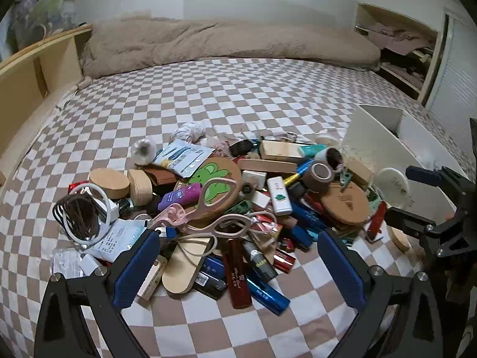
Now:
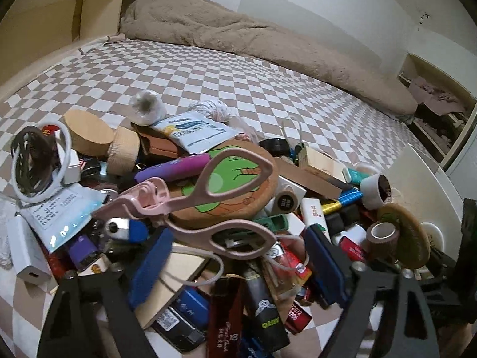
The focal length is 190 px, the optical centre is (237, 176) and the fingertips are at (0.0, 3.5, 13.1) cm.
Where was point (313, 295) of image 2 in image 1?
[293, 244]
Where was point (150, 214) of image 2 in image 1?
[178, 225]
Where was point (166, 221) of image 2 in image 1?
[187, 226]
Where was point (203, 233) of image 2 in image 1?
[209, 228]
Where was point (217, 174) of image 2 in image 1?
[208, 192]
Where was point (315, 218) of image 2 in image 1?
[277, 190]
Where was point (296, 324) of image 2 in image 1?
[285, 265]
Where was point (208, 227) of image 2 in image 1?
[211, 223]
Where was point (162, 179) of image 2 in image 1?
[178, 203]
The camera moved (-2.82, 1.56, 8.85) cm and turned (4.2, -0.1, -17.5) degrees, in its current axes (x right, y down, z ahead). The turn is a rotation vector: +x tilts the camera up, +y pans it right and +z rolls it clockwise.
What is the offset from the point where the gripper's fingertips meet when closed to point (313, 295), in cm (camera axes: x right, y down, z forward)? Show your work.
Same point in image 1: (293, 244)
Lens distortion: too large to triangulate
Depth ≈ 14.6 cm
Right of the camera ≈ 7.4 cm
Down from the camera ≈ 11.5 cm
From the fingertips = (right, down, depth) - fingertips = (7.4, 11.5, 14.6) - (0.0, 3.5, 13.1) = (7.4, 8.0, 1.5) cm
Is that point where the fingertips would close? no
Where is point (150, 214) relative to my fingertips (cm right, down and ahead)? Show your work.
Same point in image 1: (178, 225)
Lens distortion: too large to triangulate
Depth ≈ 10.6 cm
Right of the camera ≈ -5.3 cm
Down from the camera ≈ 2.3 cm
From the fingertips = (right, down, depth) - fingertips = (-5.3, 2.3, 10.6) - (0.0, 3.5, 13.1) = (-5.3, -1.2, -2.5) cm
Is that point where the fingertips would close? no
